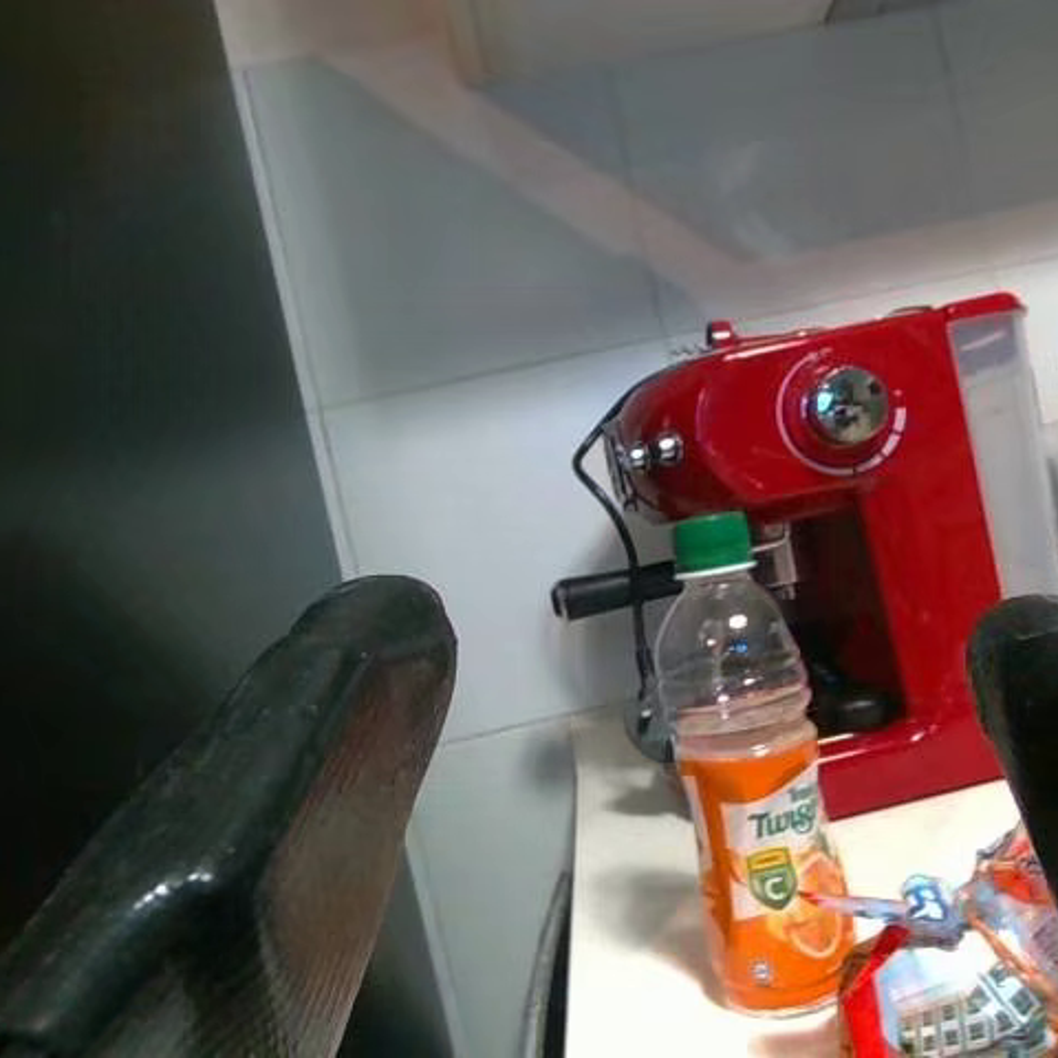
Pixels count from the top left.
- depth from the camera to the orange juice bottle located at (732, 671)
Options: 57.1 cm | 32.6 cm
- 32.6 cm
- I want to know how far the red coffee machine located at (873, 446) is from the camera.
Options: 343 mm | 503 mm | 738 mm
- 503 mm
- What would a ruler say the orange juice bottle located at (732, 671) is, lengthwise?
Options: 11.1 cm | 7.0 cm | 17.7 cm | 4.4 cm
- 17.7 cm
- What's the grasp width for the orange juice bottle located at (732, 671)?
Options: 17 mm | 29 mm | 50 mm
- 50 mm
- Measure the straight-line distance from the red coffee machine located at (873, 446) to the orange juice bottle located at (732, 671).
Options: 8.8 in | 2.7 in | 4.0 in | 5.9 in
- 8.8 in
